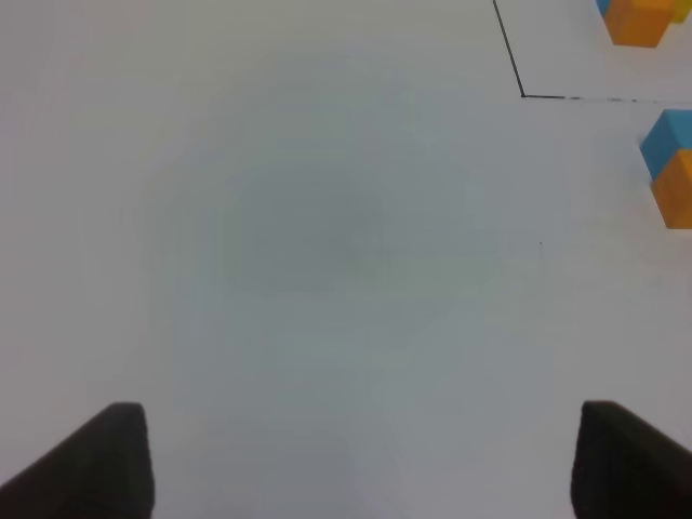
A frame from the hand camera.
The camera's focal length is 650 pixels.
Looking at this photo, what's the depth of the blue block located at 671,134?
47 cm
How far is the blue block located at 671,134 displaced sideways from the gripper fingers?
Right by 23 cm
